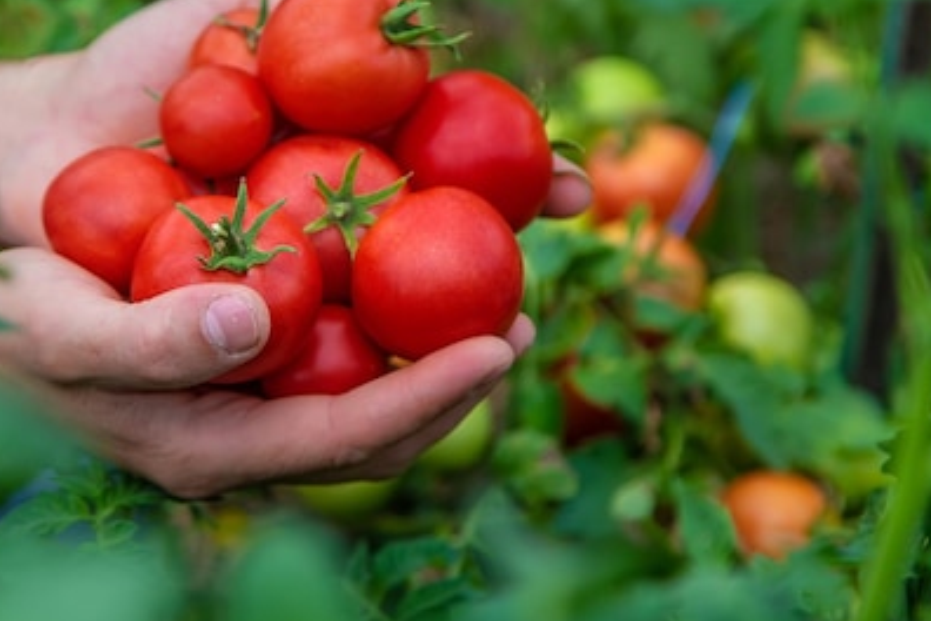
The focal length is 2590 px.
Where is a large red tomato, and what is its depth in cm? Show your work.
Location: (240, 262)
Edges: (158, 219), (313, 316)
Span in the image = sqrt((313 - 158)^2 + (316 - 219)^2) = 183 px
Physical span ≈ 6.0 cm
Distance from the camera = focal length * physical span / span in the image = 2590 * 6.0 / 183 = 84.9 cm
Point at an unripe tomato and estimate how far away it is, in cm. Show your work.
Location: (762, 318)
Edges: (713, 281), (809, 354)
Span in the image = sqrt((809 - 713)^2 + (354 - 281)^2) = 121 px
Physical span ≈ 5.2 cm
Distance from the camera = focal length * physical span / span in the image = 2590 * 5.2 / 121 = 111.3 cm
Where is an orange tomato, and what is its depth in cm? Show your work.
Location: (645, 172)
Edges: (593, 179), (701, 163)
Span in the image = sqrt((701 - 593)^2 + (179 - 163)^2) = 109 px
Physical span ≈ 5.3 cm
Distance from the camera = focal length * physical span / span in the image = 2590 * 5.3 / 109 = 125.9 cm
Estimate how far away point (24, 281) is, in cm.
87.7
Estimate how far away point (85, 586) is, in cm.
55.0
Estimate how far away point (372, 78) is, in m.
0.89
